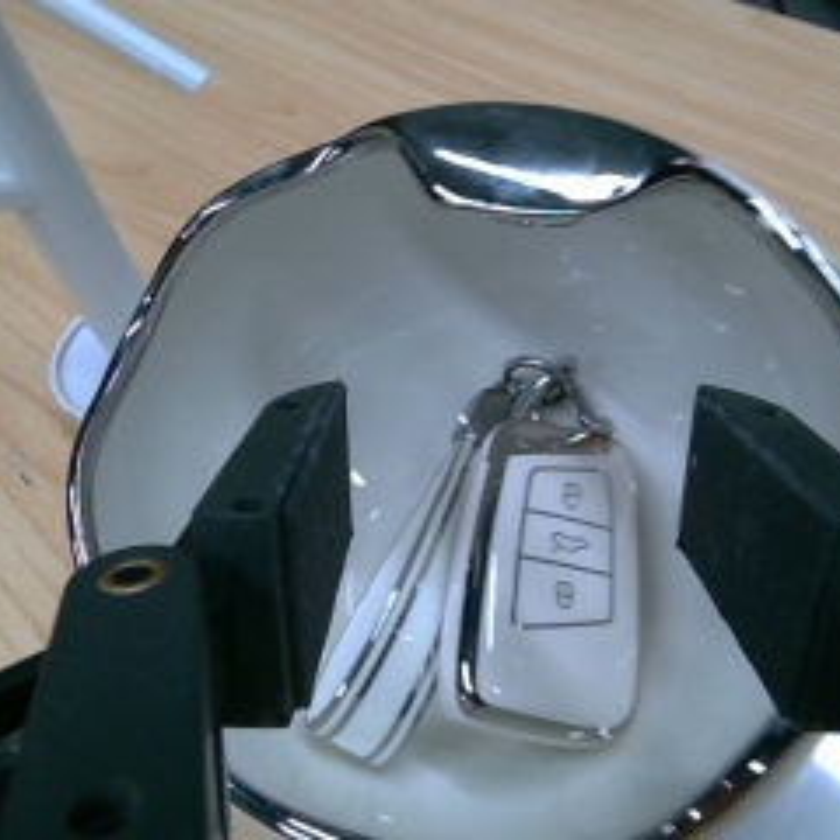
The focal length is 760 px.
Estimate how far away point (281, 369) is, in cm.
17.6
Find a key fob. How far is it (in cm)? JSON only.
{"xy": [537, 652], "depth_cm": 14.1}
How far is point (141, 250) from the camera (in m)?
0.283
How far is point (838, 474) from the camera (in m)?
0.080
